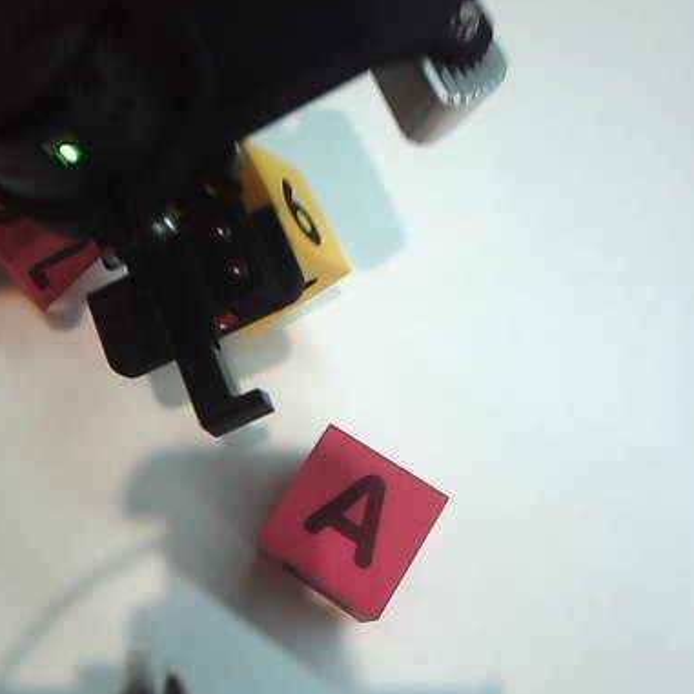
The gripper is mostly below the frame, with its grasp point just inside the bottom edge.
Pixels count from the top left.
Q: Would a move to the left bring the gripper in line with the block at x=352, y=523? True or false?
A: false
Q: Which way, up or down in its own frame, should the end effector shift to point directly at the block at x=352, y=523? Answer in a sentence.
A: To aim directly at the block at x=352, y=523, the end effector must shift, in its own frame, down.
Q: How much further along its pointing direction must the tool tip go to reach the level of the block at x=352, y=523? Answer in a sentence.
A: Along where the gripper points, the separation between its tips and the block at x=352, y=523 is 16.2 centimeters.
